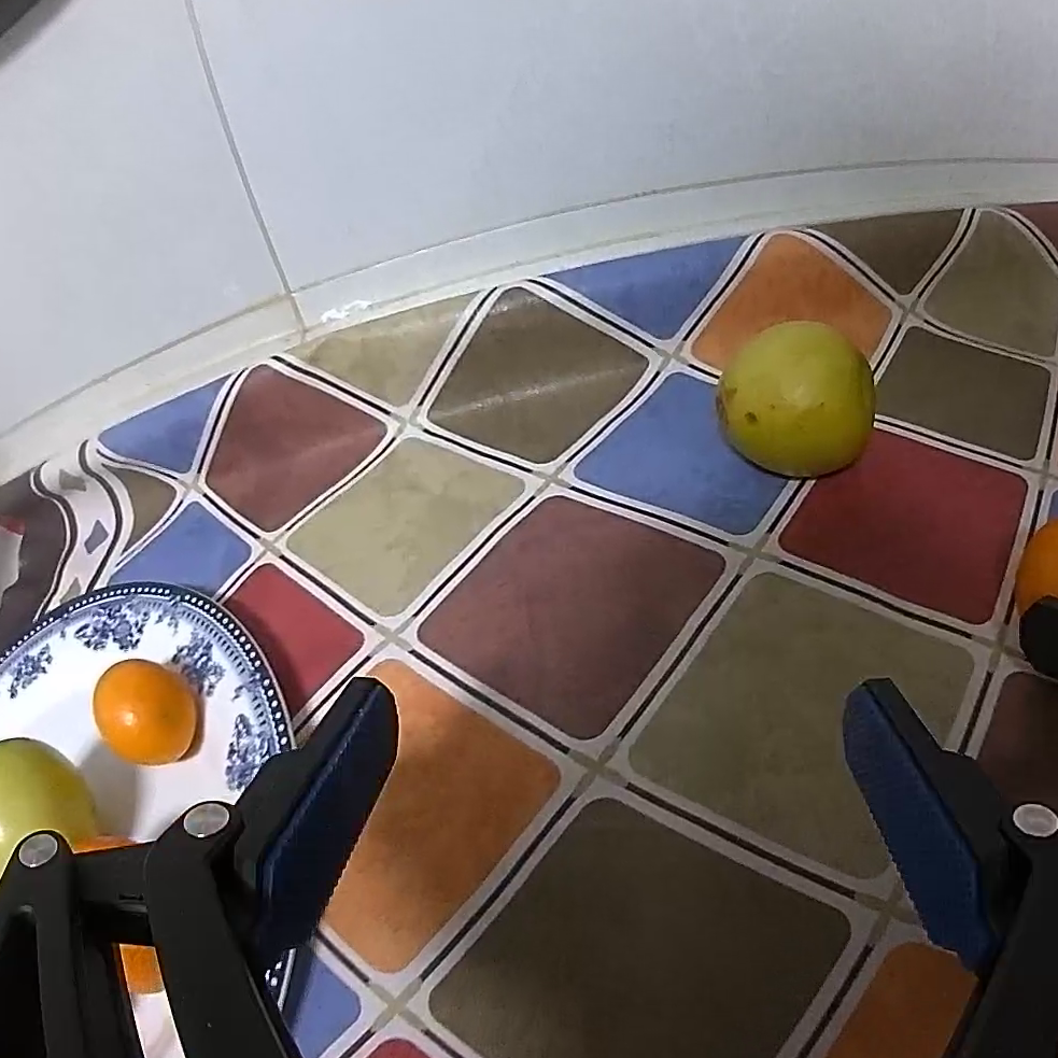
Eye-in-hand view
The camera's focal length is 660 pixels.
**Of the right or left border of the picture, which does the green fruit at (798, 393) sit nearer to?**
right

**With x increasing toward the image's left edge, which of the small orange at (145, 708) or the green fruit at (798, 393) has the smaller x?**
the green fruit

